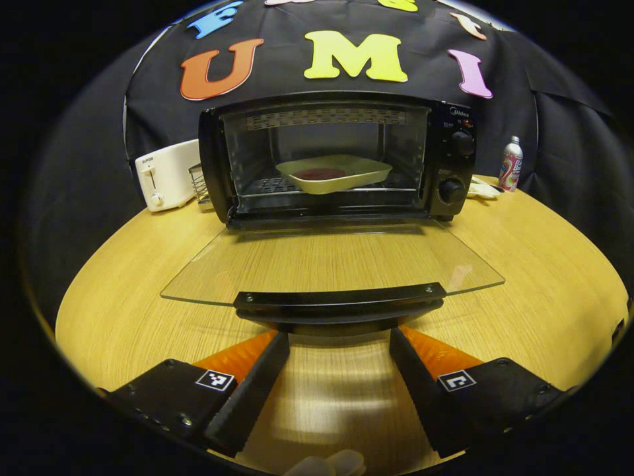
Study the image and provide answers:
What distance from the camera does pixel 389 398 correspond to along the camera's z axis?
8.8 centimetres

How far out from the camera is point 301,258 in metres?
0.219

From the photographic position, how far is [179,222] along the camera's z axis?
0.322 meters

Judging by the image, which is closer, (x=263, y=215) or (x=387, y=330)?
(x=387, y=330)

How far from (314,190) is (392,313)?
0.537ft

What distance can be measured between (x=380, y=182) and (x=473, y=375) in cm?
24.6

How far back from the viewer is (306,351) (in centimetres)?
12.9

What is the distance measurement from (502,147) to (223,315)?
964mm

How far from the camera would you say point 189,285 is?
0.190 meters

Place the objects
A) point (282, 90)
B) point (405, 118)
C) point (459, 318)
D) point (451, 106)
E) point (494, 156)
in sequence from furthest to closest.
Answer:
point (494, 156) → point (282, 90) → point (405, 118) → point (451, 106) → point (459, 318)

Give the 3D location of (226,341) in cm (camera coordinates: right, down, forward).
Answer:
(-7.3, 9.0, 13.6)

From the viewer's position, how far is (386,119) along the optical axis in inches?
9.54

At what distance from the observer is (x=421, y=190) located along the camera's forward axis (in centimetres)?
22.5

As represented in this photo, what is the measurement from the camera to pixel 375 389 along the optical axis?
9.6 cm

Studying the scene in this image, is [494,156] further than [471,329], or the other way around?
[494,156]

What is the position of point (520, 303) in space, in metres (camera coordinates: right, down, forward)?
(0.192, 0.073, 0.122)

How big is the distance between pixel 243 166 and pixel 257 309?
0.218 meters

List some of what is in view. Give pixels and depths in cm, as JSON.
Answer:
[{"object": "tray", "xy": [335, 173], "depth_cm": 26.7}]
